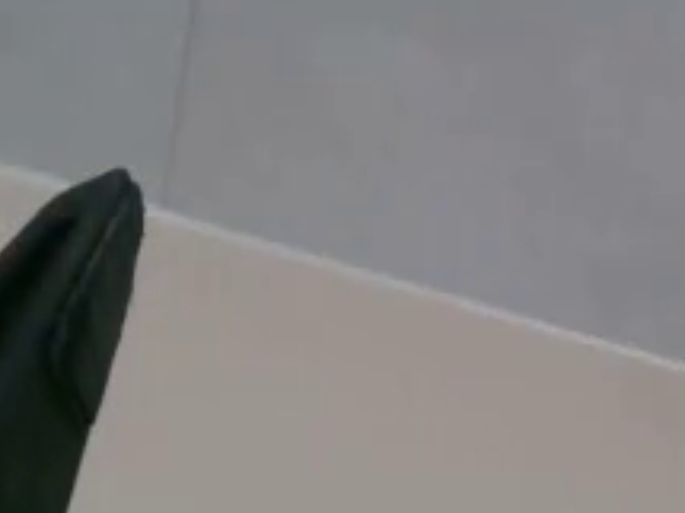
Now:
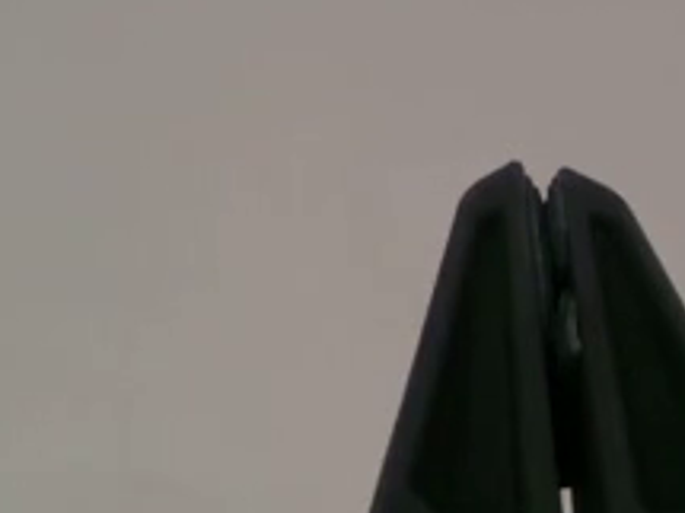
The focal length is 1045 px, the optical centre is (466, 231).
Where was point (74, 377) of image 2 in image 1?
out of view
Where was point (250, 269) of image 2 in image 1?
out of view
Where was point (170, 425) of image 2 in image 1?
out of view
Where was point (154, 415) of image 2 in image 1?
out of view
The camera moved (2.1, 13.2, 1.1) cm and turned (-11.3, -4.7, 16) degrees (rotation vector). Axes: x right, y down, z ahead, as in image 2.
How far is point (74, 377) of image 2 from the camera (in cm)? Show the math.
In image 1: out of view, so can't triangulate
Estimated depth ≈ 40.3 cm
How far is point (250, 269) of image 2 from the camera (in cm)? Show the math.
In image 1: out of view, so can't triangulate
Estimated depth ≈ 44.5 cm
